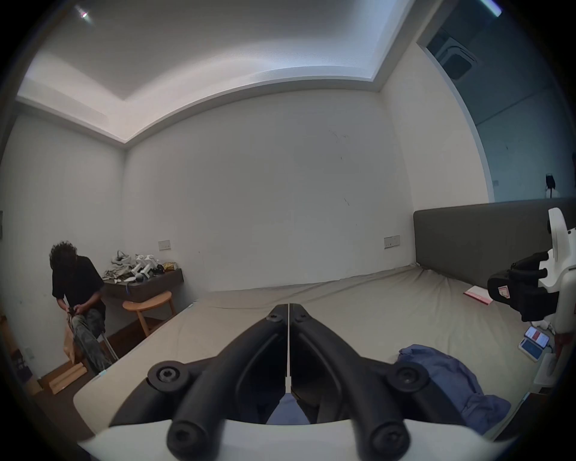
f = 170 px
The spot at pixel (438, 222) sits 0.97 m from the camera.
In this image, the depth of the spot at pixel (284, 135) is roughly 1.36 m.
The spot at pixel (249, 344) lies at roughly 0.07 m from the camera.
